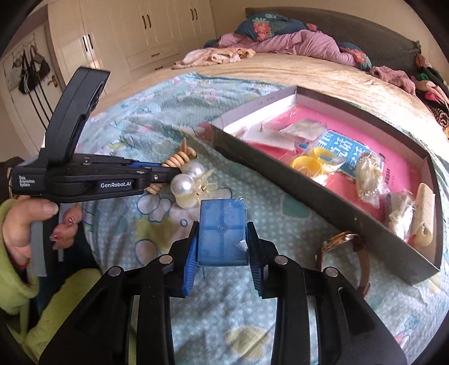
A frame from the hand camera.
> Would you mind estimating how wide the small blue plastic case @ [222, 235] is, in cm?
2.9 cm
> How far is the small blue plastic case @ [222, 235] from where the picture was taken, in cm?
9.8 cm
